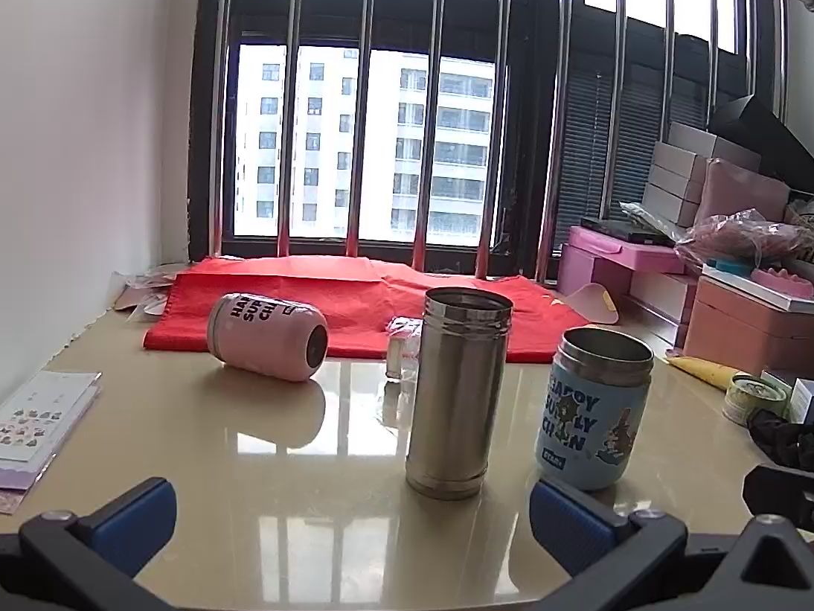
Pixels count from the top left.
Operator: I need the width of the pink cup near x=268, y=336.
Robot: approximately 80 millimetres
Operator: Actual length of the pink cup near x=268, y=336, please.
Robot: approximately 131 millimetres
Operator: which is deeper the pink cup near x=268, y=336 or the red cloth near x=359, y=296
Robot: the red cloth
